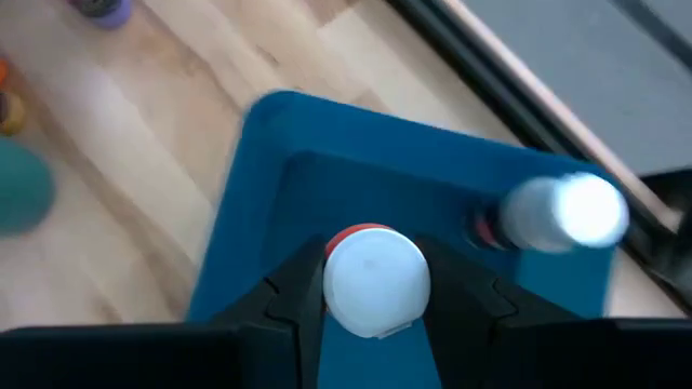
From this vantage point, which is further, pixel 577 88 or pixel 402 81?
pixel 577 88

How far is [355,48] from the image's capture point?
0.809 ft

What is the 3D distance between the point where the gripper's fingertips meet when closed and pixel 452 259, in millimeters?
28

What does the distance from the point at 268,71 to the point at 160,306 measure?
17.0 centimetres

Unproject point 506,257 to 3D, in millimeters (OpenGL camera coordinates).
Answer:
(104, -43, -225)

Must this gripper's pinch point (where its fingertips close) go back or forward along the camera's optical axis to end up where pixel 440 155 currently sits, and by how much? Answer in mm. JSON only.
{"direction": "forward", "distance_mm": 88}

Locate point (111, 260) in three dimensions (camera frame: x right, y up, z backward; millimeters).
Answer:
(-149, -45, -224)

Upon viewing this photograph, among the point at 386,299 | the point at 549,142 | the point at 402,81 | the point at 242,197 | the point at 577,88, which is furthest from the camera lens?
the point at 577,88

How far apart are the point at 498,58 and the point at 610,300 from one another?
0.563 feet

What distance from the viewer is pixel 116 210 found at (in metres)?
0.229

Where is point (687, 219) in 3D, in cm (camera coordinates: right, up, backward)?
(20.3, -1.7, -20.6)

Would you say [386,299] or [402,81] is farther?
[402,81]

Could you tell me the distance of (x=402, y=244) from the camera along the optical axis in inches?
3.38

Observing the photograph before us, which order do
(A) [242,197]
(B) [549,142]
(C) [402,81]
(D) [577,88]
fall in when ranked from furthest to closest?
(D) [577,88] → (C) [402,81] → (B) [549,142] → (A) [242,197]

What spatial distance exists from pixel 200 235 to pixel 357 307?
0.172m

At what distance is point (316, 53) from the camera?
0.246 meters

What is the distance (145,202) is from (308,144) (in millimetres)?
114

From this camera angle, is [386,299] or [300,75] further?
[300,75]

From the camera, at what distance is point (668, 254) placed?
0.664ft

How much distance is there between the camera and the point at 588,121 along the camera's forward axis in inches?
10.43

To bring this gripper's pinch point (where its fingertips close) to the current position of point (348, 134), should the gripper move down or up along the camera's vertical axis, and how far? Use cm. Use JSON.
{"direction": "up", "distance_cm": 5.1}

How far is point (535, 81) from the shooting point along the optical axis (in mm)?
237

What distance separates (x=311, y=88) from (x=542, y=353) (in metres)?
0.220

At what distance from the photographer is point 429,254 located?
0.298ft

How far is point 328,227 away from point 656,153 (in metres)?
0.252

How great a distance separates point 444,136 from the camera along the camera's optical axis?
17.3 centimetres

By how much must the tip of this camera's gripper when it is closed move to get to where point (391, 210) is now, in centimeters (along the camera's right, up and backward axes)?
(2.1, 0.6, -12.2)
